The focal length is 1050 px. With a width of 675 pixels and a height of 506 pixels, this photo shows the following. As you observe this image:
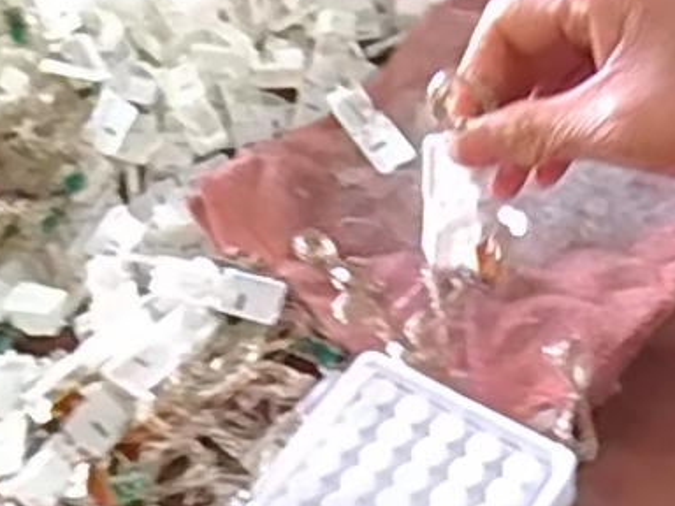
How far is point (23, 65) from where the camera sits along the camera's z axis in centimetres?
55.4

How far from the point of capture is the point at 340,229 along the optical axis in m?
0.486

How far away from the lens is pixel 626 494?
38.8 centimetres

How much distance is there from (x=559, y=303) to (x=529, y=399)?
1.90 inches

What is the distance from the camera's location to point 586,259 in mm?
451

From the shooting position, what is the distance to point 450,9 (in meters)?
0.557

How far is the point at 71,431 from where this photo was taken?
1.360 feet

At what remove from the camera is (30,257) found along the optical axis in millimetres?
503

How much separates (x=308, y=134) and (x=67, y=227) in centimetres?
12.5

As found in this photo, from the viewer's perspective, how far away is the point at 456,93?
331 millimetres

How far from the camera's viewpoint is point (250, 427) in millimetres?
426

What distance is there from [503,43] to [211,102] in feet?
0.821

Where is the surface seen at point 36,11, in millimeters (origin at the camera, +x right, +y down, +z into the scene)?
(-155, -126, 568)

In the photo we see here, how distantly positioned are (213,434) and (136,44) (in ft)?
0.807

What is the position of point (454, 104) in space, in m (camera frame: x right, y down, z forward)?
(0.037, -0.047, 0.332)

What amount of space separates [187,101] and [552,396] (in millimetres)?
259

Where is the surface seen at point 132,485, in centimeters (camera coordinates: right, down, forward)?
(-7.7, 8.8, 40.6)
